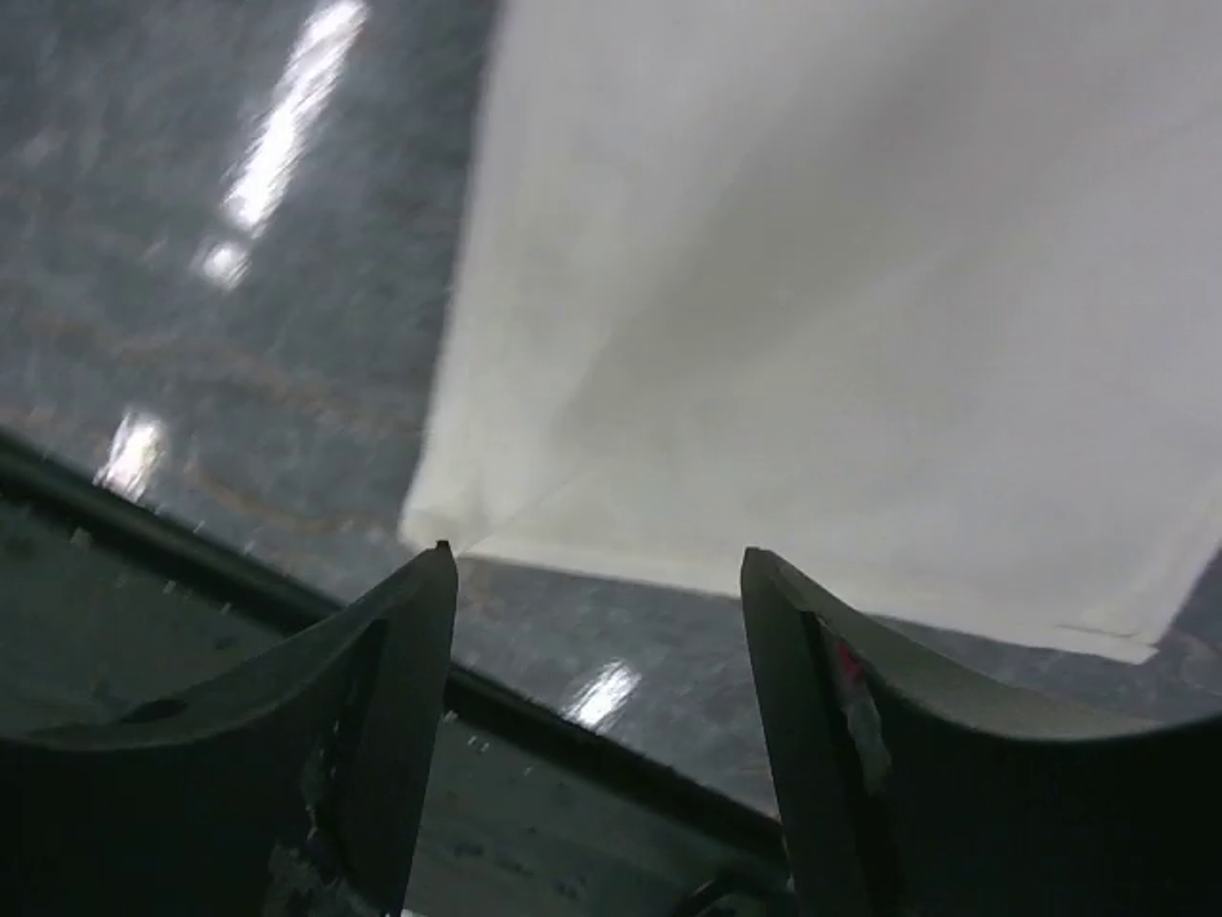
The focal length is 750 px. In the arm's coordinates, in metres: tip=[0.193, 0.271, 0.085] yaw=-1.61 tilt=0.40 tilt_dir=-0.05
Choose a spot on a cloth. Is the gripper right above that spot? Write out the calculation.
Cloth: at (842, 287)
Spot straight below the gripper: (597, 415)
Gap right in the picture: about 0.066 m
Gap up in the picture: about 0.038 m
Picture right, in the arm's axes = (cos(yaw), sin(yaw)) = (cos(-1.61), sin(-1.61)) = (-0.039, -0.999)
Picture up, in the arm's axes = (-sin(yaw), cos(yaw)) = (0.999, -0.039)
Move = gap right * picture right + gap up * picture up = 0.066 * (-0.039, -0.999) + 0.038 * (0.999, -0.039) = (0.035, -0.067) m
Target = tip + move = (0.193, 0.271) + (0.035, -0.067) = (0.228, 0.204) m
Length of the move = sqrt(0.035^2 + (-0.067)^2) = 0.076 m
Lined up (within 0.02 m)? 0.076 >= 0.02, so no
